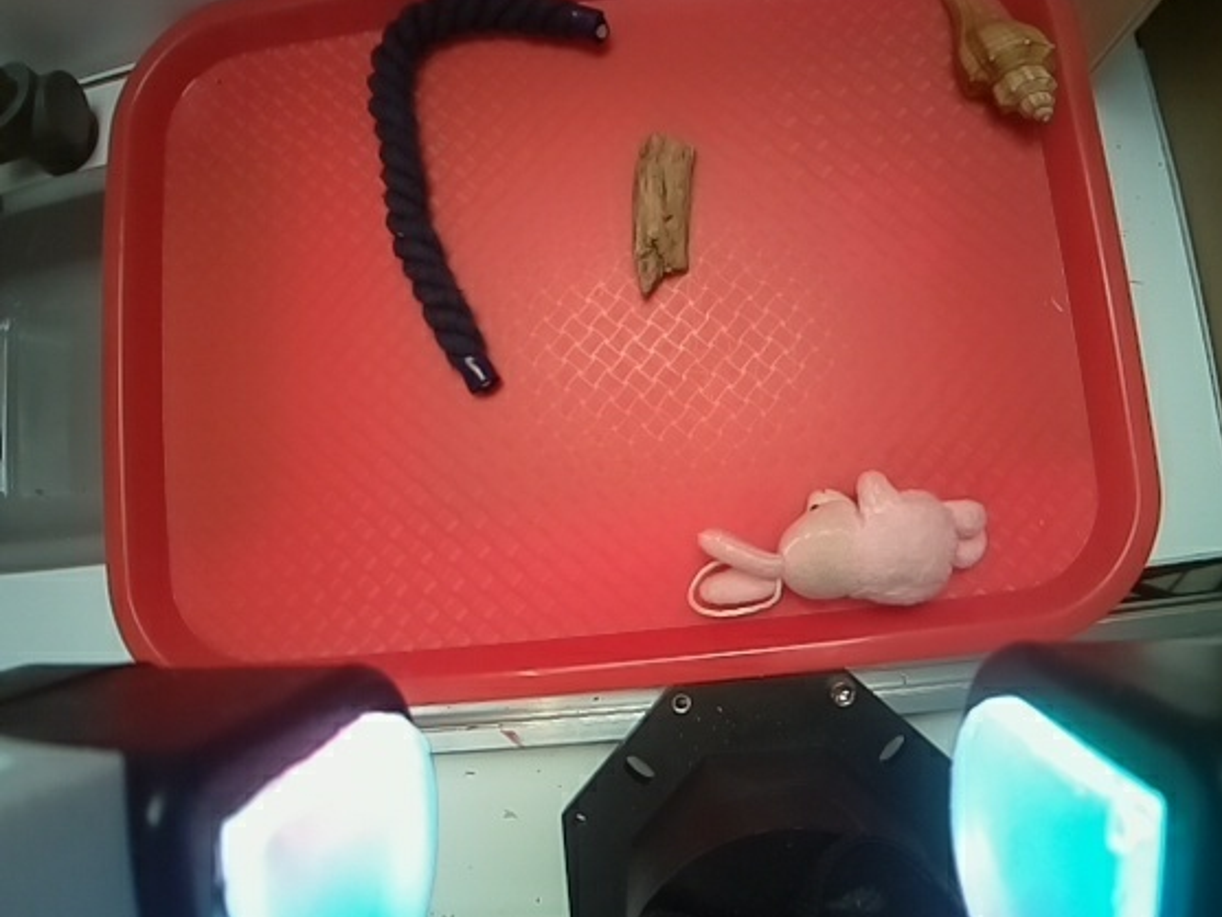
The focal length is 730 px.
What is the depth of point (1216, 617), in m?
0.278
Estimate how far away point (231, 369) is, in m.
0.293
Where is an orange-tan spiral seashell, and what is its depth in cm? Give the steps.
Location: (999, 47)
Edge pixels: (963, 86), (1013, 17)
Apparent size = √((1013 − 963)² + (86 − 17)²) = 85 px
True size ≈ 3.1 cm
Distance from the camera = focal length × true size / apparent size = 730 × 3.1 / 85 = 26.6 cm
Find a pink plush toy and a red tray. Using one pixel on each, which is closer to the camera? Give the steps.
Pink plush toy: pixel (867, 542), depth ≈ 25.2 cm
Red tray: pixel (222, 553), depth ≈ 28.7 cm
Depths: 25.2 < 28.7
Closer: pink plush toy
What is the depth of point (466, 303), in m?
0.291
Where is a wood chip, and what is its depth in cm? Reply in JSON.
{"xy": [661, 207], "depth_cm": 28.7}
